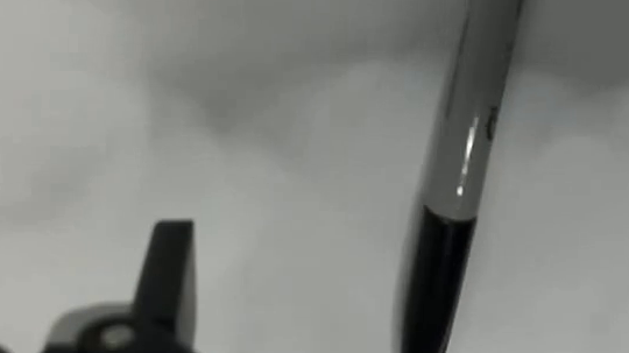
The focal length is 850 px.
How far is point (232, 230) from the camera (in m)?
0.22
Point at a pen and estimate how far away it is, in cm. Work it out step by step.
Position in the image: (487, 50)
Edges: (442, 102), (498, 115)
Size in the image = sqrt((498 - 442)^2 + (115 - 102)^2) = 57 px
True size: about 1.4 cm
Depth = focal length * true size / size in the image = 850 * 1.4 / 57 = 20.9 cm
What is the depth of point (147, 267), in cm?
13.8
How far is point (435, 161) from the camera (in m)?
0.21
